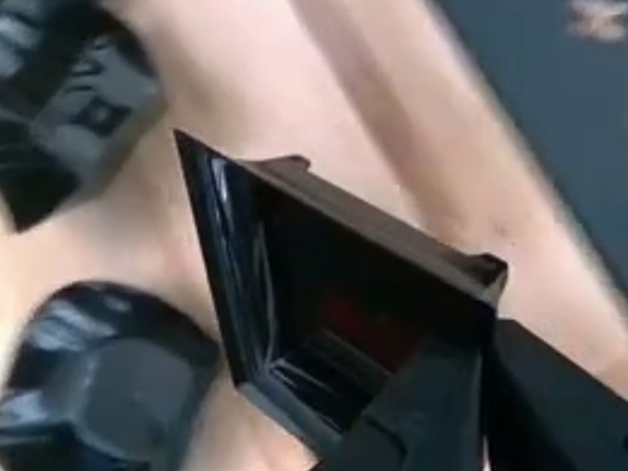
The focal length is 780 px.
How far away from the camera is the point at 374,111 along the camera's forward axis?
0.946 feet

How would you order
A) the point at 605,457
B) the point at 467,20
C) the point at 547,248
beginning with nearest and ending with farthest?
the point at 605,457
the point at 467,20
the point at 547,248

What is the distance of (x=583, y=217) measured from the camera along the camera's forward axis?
0.102 m

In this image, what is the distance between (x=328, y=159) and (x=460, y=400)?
0.221 metres

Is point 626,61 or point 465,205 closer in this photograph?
point 626,61

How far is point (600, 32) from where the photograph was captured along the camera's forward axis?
104 millimetres

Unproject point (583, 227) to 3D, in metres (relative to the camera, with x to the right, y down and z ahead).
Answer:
(0.037, -0.001, 0.102)

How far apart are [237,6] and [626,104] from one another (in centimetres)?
24.7

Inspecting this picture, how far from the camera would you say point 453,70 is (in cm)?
27.6

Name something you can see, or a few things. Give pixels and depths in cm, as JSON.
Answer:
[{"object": "small black square plate", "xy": [316, 301], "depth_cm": 12.6}]

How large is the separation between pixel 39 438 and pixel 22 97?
0.137 metres

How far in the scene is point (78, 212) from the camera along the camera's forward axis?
13.59 inches

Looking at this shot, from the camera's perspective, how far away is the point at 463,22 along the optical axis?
114 millimetres

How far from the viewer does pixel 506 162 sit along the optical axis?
0.860ft

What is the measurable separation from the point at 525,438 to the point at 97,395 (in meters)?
0.248

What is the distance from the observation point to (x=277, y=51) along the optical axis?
1.021 feet

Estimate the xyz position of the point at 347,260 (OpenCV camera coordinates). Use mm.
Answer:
(6, 4, 116)

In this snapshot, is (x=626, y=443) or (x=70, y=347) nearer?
(x=626, y=443)
